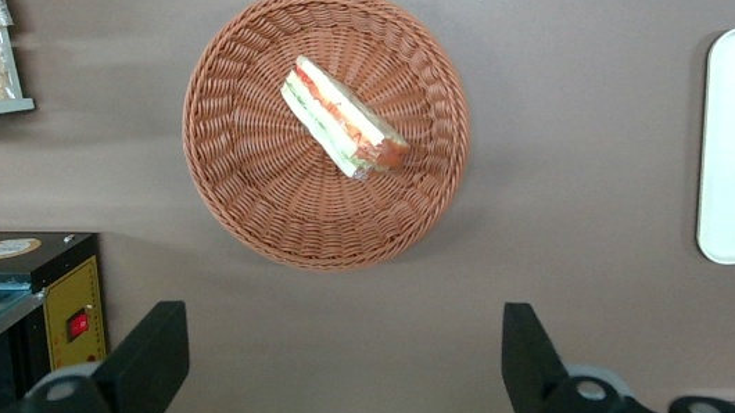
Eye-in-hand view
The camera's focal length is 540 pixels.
**Would the test x > width / 2 evaluate to true for the round reddish-brown wicker basket at (240, 175)?**
no

**One statement says the black machine at (11, 313) is right of the image centre; another says it is left. Which should be rejected, the second or the first?**
the first

**With the camera held level facing north, which way from centre lies the black machine at (11, 313), west or east?**
west

**Which half of the frame is the worse place to drop a tool that must not touch the part of the round reddish-brown wicker basket at (240, 175), left or right?**
left

